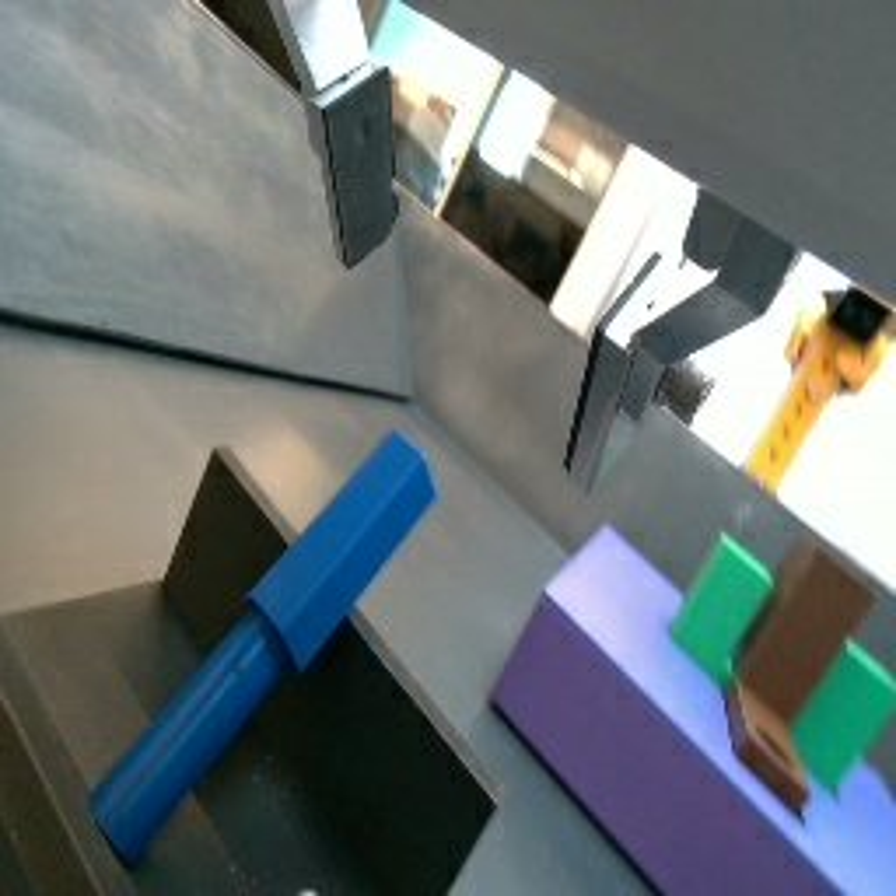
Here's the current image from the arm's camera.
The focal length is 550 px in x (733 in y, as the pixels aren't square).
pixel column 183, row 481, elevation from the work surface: 0.0 centimeters
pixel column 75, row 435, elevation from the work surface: 0.0 centimeters
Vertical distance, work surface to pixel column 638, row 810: 1.9 centimeters
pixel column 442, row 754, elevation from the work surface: 4.6 centimeters
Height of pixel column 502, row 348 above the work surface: 9.2 centimeters
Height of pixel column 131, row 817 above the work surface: 2.1 centimeters
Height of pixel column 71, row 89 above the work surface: 7.7 centimeters
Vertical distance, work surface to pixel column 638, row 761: 3.3 centimeters
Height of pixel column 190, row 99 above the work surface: 10.1 centimeters
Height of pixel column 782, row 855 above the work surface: 4.8 centimeters
